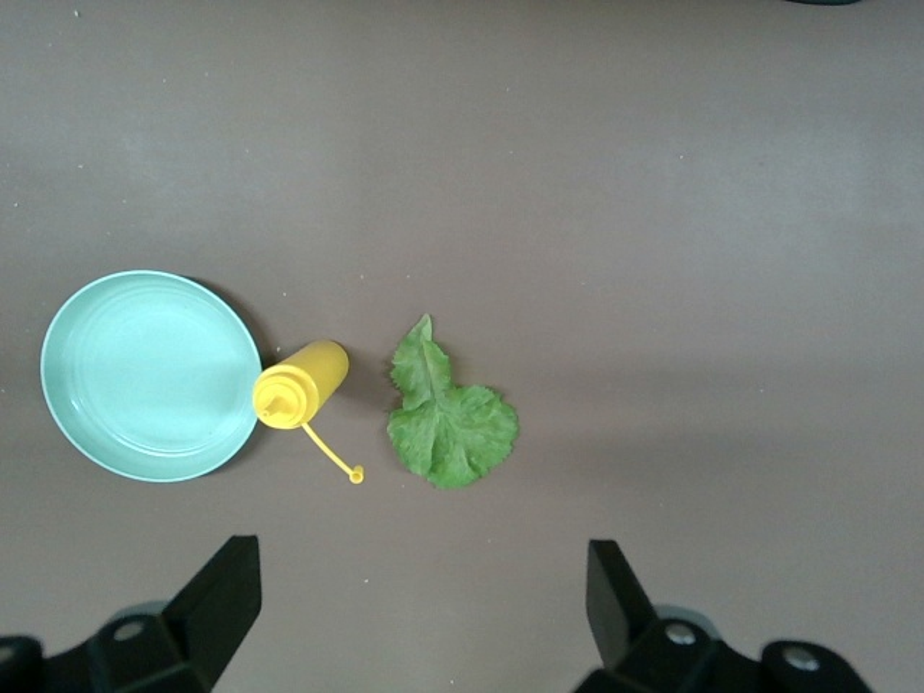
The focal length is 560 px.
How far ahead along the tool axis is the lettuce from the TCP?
37.0 cm
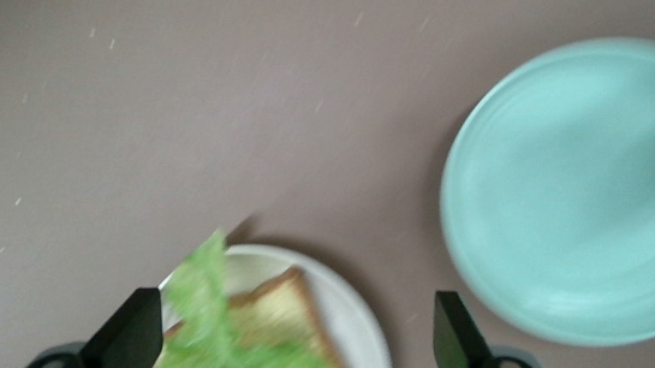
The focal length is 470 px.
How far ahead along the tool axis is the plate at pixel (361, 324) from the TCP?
17.0 cm
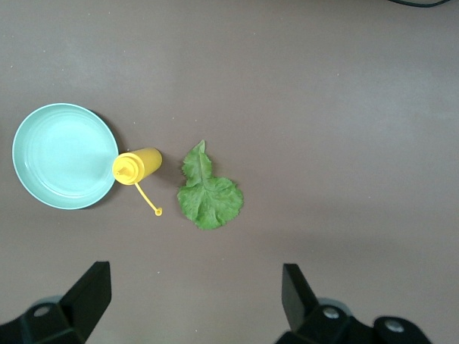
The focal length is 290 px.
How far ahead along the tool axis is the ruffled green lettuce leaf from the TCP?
39.2 cm
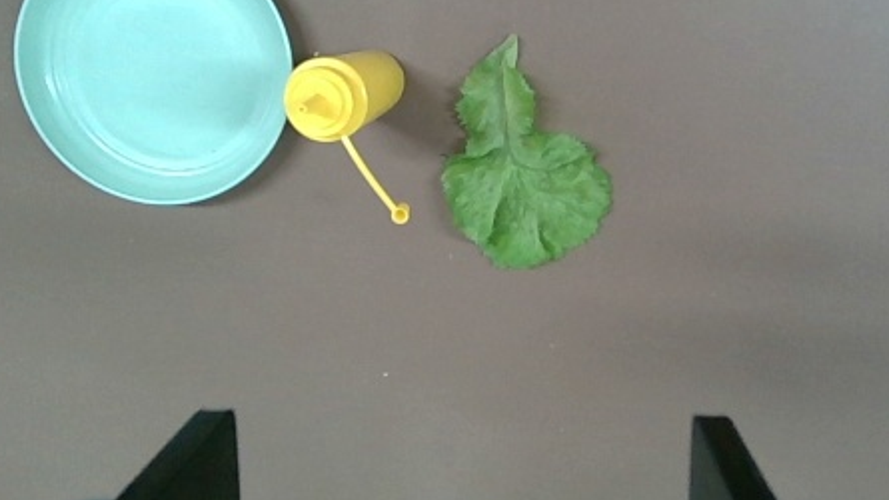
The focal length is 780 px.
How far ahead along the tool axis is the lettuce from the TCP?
40.6 cm
